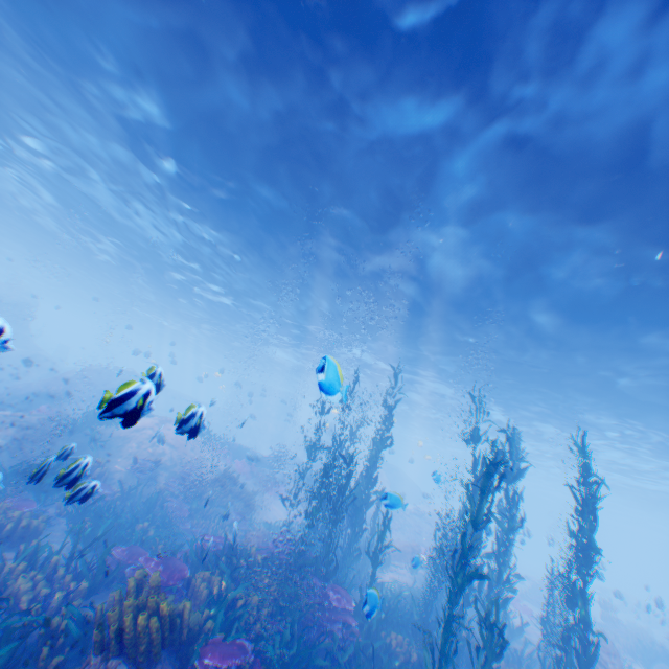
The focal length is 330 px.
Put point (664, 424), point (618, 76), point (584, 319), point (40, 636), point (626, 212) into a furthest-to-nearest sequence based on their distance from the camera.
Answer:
point (664, 424) → point (584, 319) → point (626, 212) → point (618, 76) → point (40, 636)

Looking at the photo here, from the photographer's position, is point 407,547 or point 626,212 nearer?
point 626,212

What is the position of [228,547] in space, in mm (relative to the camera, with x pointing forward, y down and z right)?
(10289, 6543, -3264)

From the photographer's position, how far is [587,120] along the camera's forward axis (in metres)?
7.12

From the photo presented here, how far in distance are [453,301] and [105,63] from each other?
48.5 feet

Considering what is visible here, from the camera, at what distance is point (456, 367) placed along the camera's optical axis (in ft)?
73.5

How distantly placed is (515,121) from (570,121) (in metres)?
1.07

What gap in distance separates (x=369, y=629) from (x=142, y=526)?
780 centimetres

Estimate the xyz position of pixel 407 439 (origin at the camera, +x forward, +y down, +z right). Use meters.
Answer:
(64.94, 20.39, 14.10)

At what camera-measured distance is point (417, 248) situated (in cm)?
1270

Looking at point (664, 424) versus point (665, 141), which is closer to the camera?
point (665, 141)

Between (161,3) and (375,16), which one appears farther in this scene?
(161,3)

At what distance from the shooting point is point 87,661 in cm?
468

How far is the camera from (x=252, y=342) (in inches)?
1377

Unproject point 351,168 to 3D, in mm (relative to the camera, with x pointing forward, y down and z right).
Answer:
(10336, -5120, 533)

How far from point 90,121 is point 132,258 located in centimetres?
1323

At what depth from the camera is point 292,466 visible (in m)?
39.7

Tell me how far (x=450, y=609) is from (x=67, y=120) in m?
19.3

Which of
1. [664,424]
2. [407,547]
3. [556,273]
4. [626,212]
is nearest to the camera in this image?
[626,212]

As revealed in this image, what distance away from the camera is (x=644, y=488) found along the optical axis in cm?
3619

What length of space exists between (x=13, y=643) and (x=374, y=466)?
10.5 m

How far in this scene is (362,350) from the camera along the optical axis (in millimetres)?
25703

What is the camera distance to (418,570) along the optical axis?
17.1 metres
